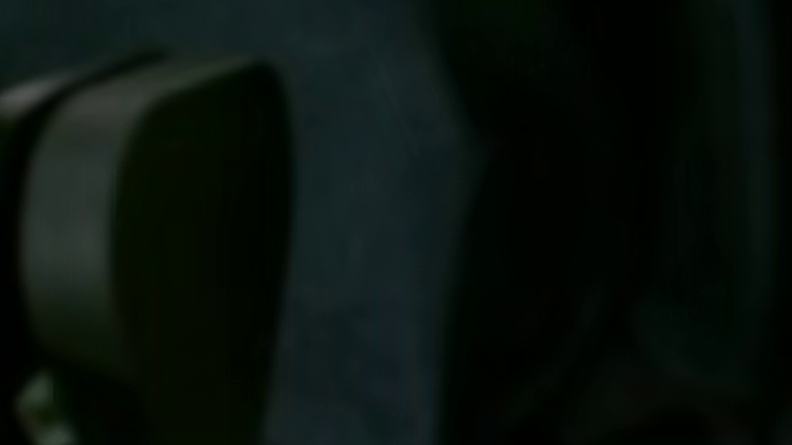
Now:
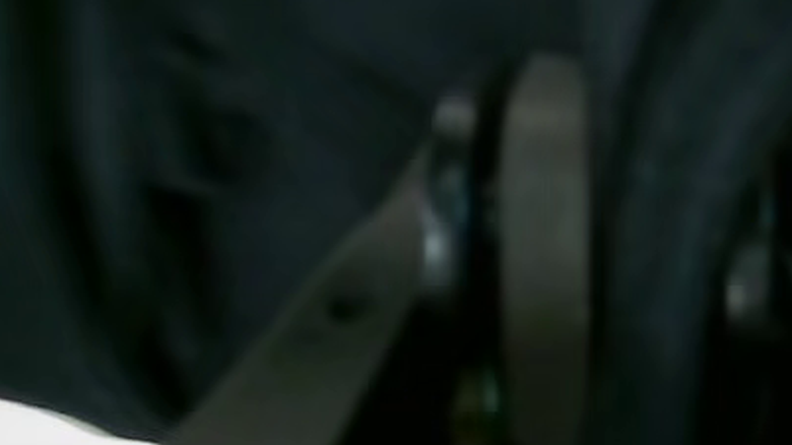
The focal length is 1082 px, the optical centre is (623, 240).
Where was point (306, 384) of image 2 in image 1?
on the gripper
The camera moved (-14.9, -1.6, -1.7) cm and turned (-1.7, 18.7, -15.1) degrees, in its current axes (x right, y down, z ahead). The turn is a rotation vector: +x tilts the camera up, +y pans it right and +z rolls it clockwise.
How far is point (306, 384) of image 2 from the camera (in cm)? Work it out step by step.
In image 1: it moves with the camera, so can't triangulate
Depth ≈ 7.7 cm
